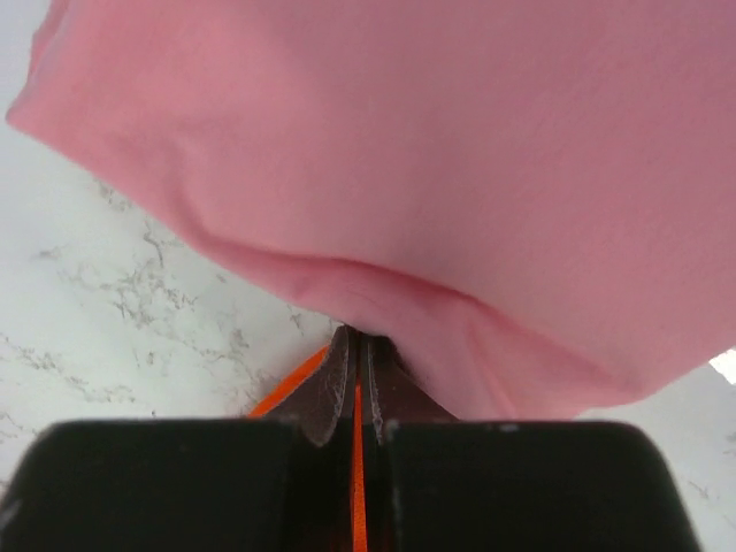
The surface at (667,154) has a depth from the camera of 10.9 centimetres.
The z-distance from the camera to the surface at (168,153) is 13.4 centimetres.
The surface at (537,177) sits 11.6 centimetres from the camera.
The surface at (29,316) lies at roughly 20.9 centimetres from the camera.
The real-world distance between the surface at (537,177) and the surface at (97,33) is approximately 12.6 centimetres.
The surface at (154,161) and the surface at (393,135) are 7.3 centimetres apart.
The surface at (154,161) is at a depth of 13.5 centimetres.
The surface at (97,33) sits 12.3 centimetres from the camera.
